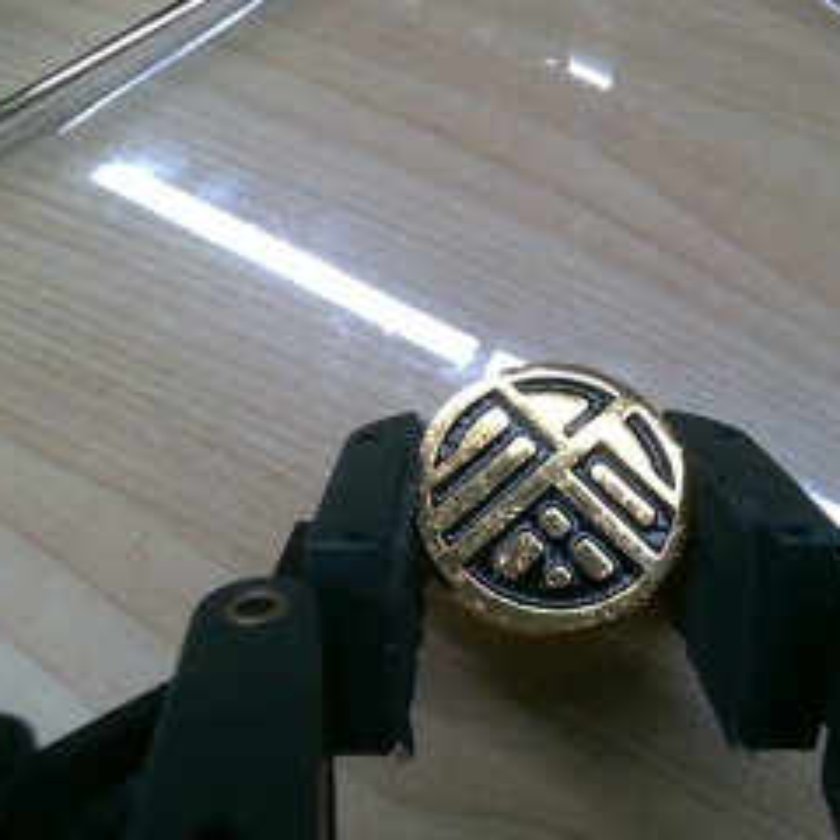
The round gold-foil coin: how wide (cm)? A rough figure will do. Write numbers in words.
three centimetres
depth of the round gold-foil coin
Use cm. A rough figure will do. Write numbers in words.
eight centimetres
